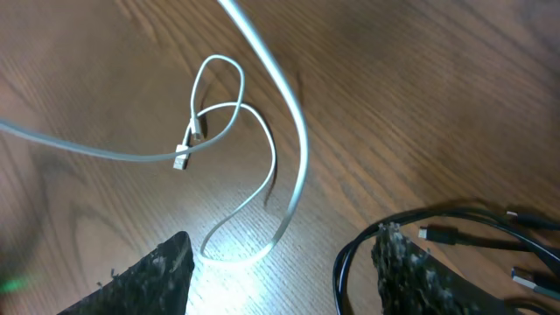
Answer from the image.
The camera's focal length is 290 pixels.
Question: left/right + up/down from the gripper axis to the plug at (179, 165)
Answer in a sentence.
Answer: To line the gripper up with the plug at (179, 165) in its own frame, it should move 108 mm to the left and 67 mm down.

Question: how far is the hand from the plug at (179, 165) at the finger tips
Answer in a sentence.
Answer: The fingertips are 241 mm from the plug at (179, 165).

